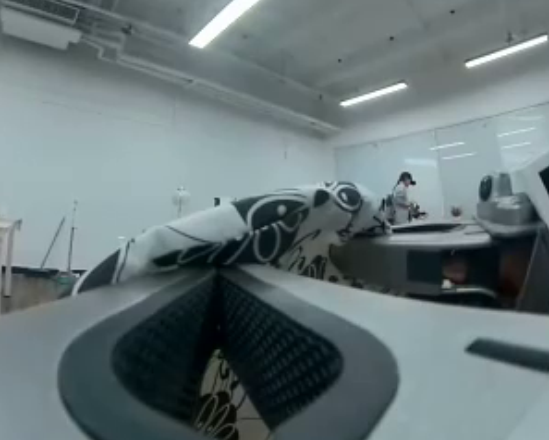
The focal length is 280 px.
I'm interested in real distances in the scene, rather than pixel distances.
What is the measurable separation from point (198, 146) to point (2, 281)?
3184mm

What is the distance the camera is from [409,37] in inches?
154.64

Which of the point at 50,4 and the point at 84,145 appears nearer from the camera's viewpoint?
the point at 50,4

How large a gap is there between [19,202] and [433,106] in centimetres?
674.3

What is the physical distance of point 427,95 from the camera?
192.28 inches

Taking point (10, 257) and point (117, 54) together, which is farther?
point (117, 54)

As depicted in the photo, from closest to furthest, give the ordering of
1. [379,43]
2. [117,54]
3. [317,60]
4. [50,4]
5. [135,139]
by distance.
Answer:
[50,4], [117,54], [135,139], [379,43], [317,60]

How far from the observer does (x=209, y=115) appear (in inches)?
167.54

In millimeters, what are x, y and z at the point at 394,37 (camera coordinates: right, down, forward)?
(2195, -2896, 4009)

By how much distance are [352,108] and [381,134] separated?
3.146 ft

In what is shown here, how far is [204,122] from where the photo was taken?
13.751ft

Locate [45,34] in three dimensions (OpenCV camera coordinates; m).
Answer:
(-2.603, -1.981, 2.014)

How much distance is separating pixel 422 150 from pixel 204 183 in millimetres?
4038

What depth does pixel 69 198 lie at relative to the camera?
2.89 m

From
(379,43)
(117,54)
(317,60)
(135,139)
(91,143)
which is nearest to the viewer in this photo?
(117,54)

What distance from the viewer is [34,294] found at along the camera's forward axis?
2.17 metres

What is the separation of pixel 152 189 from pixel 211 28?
2.31m

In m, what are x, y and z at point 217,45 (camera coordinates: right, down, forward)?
(-0.883, -2.868, 3.942)

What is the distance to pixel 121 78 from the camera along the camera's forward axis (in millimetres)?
3148

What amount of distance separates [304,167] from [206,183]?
2486 millimetres

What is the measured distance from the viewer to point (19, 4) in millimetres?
1488

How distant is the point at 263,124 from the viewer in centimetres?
513.1
